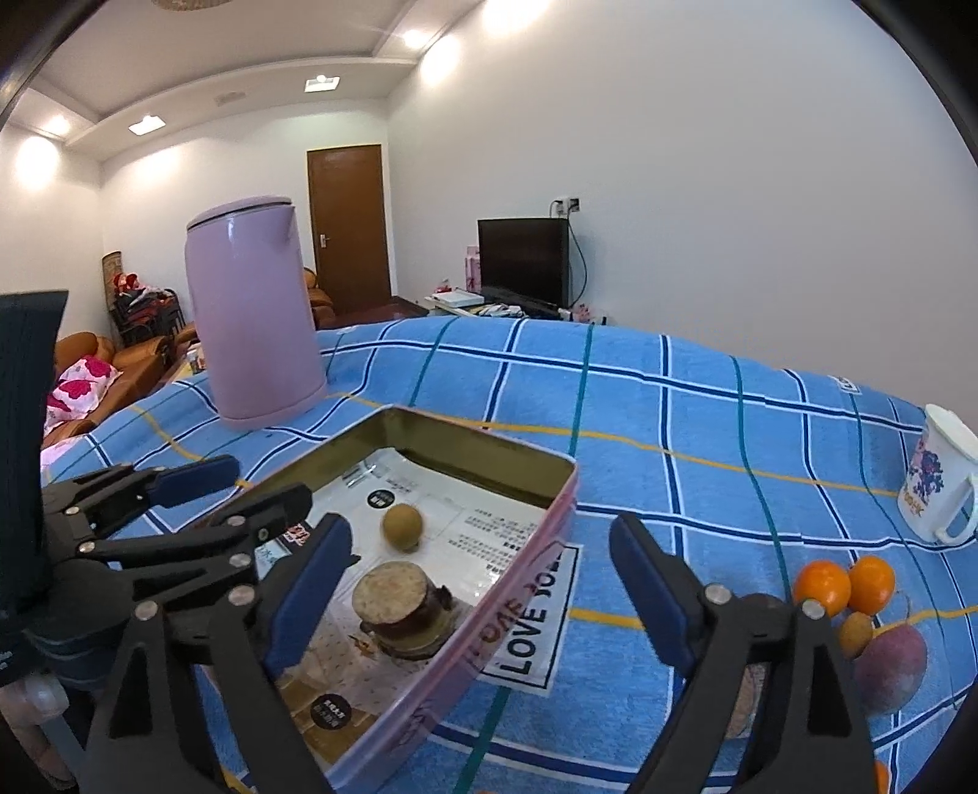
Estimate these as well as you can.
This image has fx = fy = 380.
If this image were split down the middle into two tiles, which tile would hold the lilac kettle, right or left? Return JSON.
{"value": "left"}
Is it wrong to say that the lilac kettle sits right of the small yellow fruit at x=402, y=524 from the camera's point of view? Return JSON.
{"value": "yes"}
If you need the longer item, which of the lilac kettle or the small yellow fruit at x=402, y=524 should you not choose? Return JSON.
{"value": "the small yellow fruit"}
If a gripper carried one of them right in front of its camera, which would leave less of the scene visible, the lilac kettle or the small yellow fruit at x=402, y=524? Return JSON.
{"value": "the lilac kettle"}
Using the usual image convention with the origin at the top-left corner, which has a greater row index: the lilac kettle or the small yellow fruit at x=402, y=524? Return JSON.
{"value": "the small yellow fruit"}
